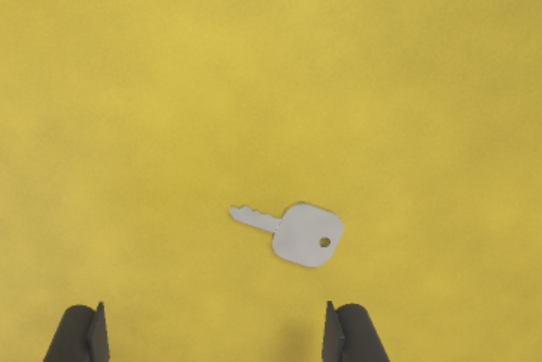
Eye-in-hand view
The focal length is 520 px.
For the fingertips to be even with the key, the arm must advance 0.038m.
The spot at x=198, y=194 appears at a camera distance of 0.178m.
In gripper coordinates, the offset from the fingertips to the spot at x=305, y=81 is 0.028m right, 0.064m up and 0.042m forward.
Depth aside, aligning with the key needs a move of 0.029m right and 0.013m up.
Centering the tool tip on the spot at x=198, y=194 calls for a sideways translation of 0.006m left.
